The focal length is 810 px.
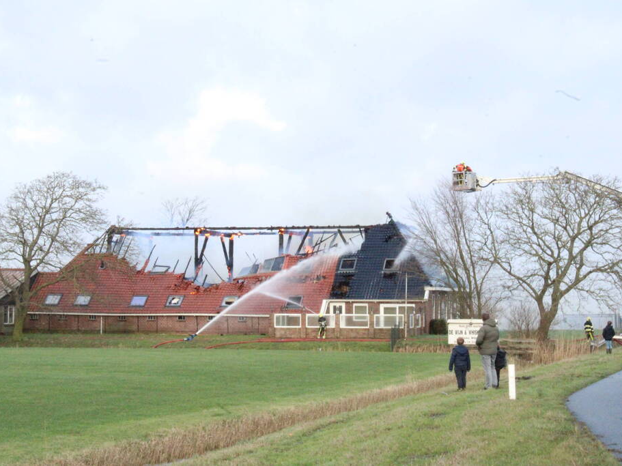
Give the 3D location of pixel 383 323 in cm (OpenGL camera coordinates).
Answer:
(515, -641, -5780)

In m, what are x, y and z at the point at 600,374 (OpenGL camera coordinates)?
(8.49, -4.16, -23.78)

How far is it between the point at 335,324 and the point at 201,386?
3105 cm

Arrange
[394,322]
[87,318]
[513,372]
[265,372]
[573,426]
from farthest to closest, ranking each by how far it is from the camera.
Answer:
[87,318]
[394,322]
[265,372]
[513,372]
[573,426]

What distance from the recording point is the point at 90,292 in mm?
68125

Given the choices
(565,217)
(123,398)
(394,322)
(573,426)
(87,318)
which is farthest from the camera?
(87,318)

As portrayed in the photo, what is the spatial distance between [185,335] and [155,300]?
6.17m

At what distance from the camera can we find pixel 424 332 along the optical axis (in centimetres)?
6341

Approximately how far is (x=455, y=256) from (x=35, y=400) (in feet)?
131

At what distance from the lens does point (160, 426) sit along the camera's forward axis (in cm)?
1912

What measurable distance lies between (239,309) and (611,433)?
2135 inches

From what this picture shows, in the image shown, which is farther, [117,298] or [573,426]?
[117,298]

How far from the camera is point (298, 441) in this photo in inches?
623

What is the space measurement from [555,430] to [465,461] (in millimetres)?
2400

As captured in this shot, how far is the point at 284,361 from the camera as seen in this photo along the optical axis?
133ft

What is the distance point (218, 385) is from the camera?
28151 millimetres

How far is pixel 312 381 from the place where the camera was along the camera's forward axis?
30203 mm

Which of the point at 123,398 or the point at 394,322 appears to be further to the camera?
the point at 394,322

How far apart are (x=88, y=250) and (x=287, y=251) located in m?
17.9

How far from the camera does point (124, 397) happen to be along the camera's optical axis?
24347 millimetres

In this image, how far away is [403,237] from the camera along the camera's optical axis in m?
68.9

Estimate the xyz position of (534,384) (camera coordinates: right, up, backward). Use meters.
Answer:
(5.84, -3.95, -21.17)
